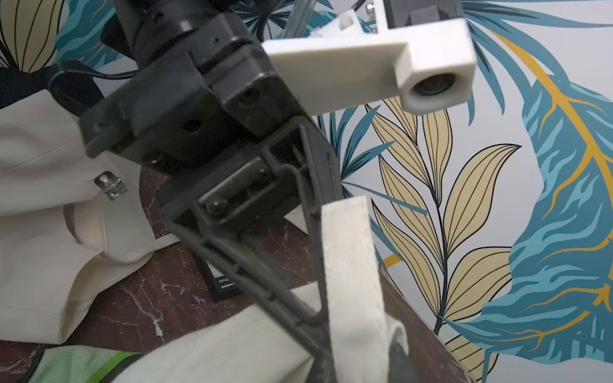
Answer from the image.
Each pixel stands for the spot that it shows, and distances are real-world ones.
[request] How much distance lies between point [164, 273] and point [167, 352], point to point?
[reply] Roughly 35.6 centimeters.
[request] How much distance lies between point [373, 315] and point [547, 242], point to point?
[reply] Roughly 53.9 centimeters.
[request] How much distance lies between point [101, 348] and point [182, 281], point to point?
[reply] Roughly 11.5 centimeters.
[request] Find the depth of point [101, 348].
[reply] 35.1 centimeters, roughly.
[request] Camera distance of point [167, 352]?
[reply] Looks like 12.5 centimeters.
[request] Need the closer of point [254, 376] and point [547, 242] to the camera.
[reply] It looks like point [254, 376] is nearer.
